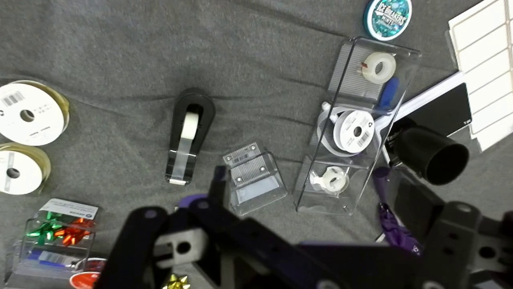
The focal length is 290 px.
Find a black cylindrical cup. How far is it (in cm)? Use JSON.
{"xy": [421, 145], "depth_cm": 52.8}
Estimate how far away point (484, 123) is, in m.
0.65
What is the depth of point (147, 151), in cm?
53.8
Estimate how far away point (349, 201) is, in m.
0.66
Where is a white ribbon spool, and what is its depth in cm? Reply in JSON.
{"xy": [349, 127], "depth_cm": 56.0}
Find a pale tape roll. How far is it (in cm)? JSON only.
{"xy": [368, 68], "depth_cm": 53.5}
